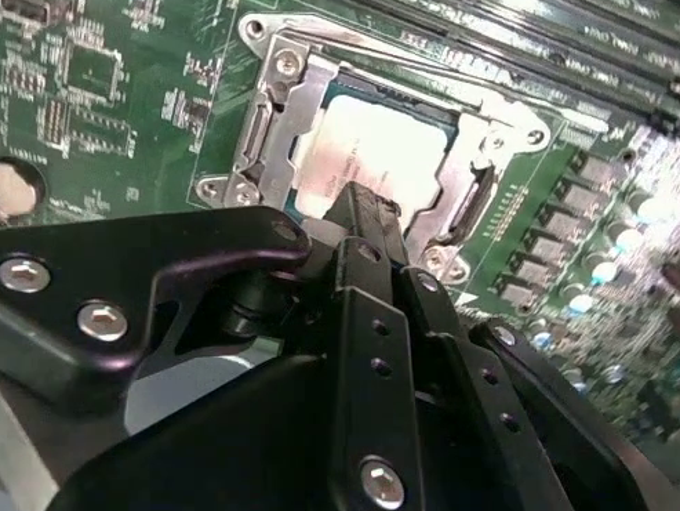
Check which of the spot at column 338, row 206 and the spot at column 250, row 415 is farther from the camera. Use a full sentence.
In terms of distance to the camera, between the spot at column 338, row 206 and the spot at column 250, row 415 the larger belongs to the spot at column 338, row 206.
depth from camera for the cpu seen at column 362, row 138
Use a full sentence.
From the lens, the cpu seen at column 362, row 138 is about 17.2 cm away.
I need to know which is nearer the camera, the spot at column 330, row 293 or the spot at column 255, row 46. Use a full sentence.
Comparing the spot at column 330, row 293 and the spot at column 255, row 46, the smaller distance from the camera belongs to the spot at column 330, row 293.
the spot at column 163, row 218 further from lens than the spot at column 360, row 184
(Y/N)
N
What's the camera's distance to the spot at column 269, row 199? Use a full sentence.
From the lens, the spot at column 269, row 199 is about 18.5 cm away.
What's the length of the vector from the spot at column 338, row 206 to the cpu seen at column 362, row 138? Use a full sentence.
The real-world distance between the spot at column 338, row 206 and the cpu seen at column 362, row 138 is approximately 2.7 cm.
